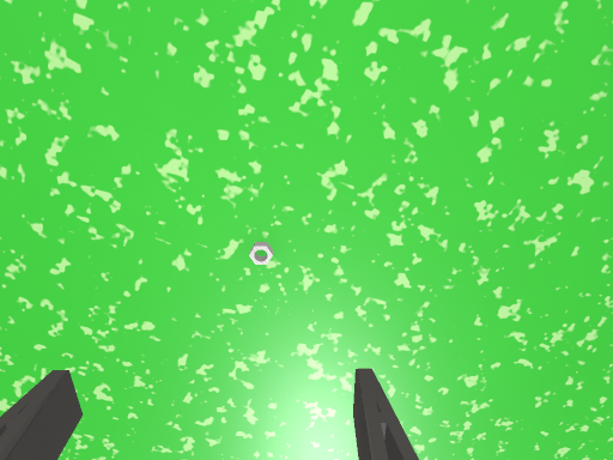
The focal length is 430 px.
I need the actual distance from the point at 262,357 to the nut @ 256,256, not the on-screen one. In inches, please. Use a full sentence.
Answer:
The point at 262,357 and the nut @ 256,256 sit about 2.5 in from each other.
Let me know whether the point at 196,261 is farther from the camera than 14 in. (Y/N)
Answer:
N
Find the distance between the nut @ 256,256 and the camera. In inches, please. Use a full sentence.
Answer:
The distance from the camera to the nut @ 256,256 is 8.1 in.
